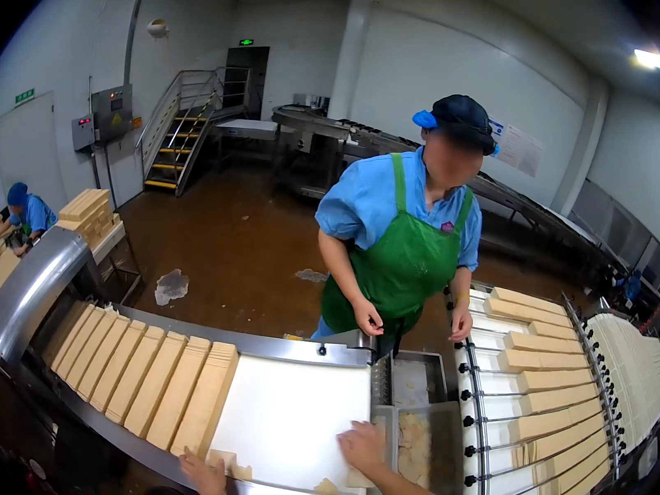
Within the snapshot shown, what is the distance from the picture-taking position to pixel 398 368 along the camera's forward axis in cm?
169.8

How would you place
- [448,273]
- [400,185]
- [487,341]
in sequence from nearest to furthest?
1. [400,185]
2. [448,273]
3. [487,341]

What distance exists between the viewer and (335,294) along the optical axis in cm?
91.8

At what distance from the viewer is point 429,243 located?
0.671 metres

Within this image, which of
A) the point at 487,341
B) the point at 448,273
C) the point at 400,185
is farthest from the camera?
the point at 487,341

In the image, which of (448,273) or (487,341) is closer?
(448,273)

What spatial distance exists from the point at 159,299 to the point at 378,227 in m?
2.099

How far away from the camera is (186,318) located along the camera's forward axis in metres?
1.787

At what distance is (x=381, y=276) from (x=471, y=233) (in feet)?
1.068

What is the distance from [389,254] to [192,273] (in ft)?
7.399

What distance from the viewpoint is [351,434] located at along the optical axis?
0.476 meters

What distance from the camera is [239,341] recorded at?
75.1cm

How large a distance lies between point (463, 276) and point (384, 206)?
0.417 meters

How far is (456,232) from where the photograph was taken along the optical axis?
687 mm

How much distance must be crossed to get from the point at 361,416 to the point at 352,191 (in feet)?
2.067

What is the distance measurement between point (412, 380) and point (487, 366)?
110.7 centimetres

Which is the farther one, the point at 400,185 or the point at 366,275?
the point at 366,275

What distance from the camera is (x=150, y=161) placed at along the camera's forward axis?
314.8cm

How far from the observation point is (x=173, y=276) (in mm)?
1995

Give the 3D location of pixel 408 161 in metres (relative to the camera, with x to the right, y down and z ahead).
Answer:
(0.220, -0.243, 0.660)

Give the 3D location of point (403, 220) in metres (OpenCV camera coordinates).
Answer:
(0.195, -0.074, 0.657)

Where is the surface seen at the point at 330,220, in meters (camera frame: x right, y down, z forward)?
(0.001, -0.082, 0.764)

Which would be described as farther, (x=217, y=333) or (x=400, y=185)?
(x=217, y=333)
